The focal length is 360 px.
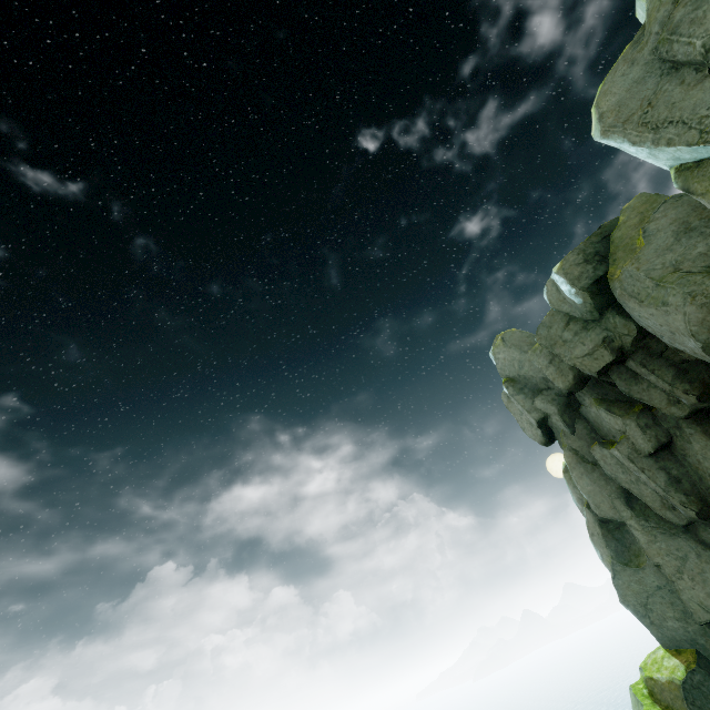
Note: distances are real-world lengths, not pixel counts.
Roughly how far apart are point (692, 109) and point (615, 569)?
48.7 feet

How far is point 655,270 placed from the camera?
8.88 meters

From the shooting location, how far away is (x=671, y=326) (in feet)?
28.9

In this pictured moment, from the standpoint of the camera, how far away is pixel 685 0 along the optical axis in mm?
6629

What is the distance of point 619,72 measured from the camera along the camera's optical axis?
792cm

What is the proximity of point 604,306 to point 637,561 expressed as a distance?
9629 mm

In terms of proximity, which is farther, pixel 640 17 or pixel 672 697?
pixel 672 697

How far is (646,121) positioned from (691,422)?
9.04 m

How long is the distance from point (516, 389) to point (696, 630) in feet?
32.8

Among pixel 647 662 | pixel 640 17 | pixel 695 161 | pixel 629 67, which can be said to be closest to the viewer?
pixel 695 161

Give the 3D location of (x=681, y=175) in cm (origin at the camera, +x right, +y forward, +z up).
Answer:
(667, 725, 366)

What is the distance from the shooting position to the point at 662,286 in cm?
859

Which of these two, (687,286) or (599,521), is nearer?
(687,286)

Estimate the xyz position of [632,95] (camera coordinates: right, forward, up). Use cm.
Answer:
(593, 758, 553)

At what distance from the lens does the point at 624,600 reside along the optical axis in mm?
13500

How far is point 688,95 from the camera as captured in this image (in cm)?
671

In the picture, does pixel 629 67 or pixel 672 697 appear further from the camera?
pixel 672 697

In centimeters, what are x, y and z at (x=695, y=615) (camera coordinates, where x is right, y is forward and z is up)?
(1107, 1155, -847)

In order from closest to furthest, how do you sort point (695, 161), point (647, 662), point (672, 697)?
point (695, 161), point (672, 697), point (647, 662)

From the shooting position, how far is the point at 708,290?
777cm

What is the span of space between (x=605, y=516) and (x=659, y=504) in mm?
2263

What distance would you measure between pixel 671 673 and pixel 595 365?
1048cm

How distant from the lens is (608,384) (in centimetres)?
1323
